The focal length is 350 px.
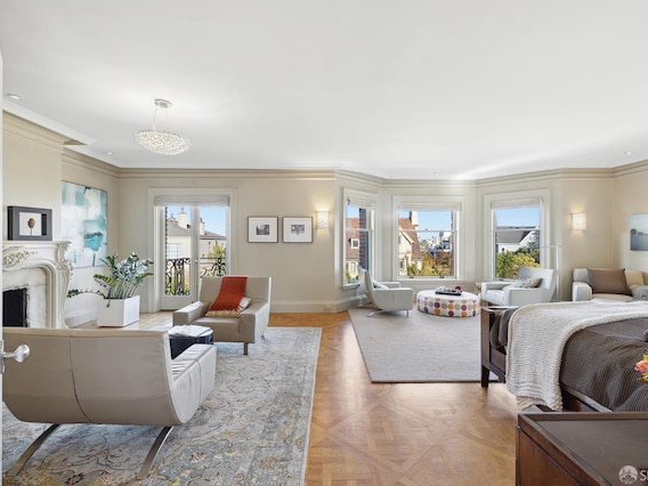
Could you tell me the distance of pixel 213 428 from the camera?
242cm

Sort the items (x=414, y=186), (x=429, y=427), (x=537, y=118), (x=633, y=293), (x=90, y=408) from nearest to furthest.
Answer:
(x=90, y=408) → (x=429, y=427) → (x=537, y=118) → (x=633, y=293) → (x=414, y=186)

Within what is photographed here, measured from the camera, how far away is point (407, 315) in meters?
5.94

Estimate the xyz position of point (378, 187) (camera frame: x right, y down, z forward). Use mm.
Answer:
(1144, -1162, 7256)

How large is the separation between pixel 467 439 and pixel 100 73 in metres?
3.96

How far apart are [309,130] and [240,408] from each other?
10.5 ft

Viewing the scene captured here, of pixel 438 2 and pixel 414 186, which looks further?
pixel 414 186

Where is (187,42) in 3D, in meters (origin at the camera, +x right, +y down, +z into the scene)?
(-0.96, -1.42, 2.47)

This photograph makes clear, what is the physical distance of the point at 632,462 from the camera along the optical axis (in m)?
0.83

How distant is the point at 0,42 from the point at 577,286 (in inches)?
293

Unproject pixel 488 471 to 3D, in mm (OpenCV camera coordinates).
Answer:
(938, 1301, 1949)

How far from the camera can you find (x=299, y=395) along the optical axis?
2934 millimetres

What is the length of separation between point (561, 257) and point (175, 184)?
7.18 meters

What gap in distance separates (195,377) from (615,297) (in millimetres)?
6278

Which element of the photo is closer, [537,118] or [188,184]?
[537,118]

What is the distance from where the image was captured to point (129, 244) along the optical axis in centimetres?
638

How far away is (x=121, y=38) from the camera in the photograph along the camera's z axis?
242 cm

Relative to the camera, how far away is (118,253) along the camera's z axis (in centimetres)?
632

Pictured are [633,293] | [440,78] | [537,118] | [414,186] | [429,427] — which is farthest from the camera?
[414,186]

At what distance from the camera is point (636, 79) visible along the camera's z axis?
2905mm

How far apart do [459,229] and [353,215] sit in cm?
242

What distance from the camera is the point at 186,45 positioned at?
8.19ft
